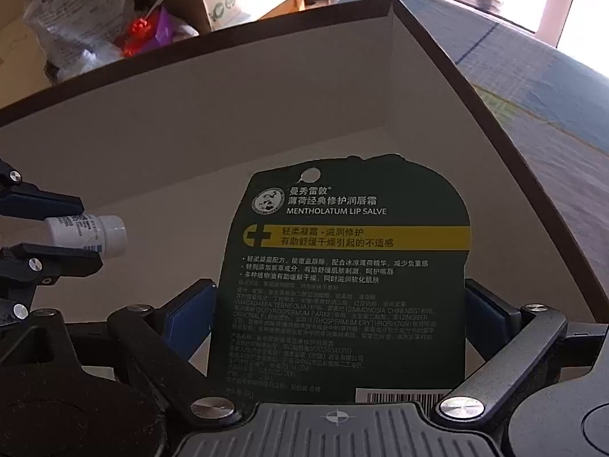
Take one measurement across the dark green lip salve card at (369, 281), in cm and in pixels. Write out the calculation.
Physical size ~ 7.9 cm
Edge pixels: (220, 283), (463, 281)
Size in the image = sqrt((463 - 220)**2 + (283 - 281)**2) = 243 px
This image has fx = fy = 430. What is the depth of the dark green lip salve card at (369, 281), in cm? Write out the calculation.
Distance from the camera = focal length * physical size / size in the image = 430 * 7.9 / 243 = 14.0 cm
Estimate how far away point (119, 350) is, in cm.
7.8
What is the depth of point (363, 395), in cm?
11.3
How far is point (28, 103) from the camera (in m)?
0.204
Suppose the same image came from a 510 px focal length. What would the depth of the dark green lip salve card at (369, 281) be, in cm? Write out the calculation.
Distance from the camera = focal length * physical size / size in the image = 510 * 7.9 / 243 = 16.6 cm
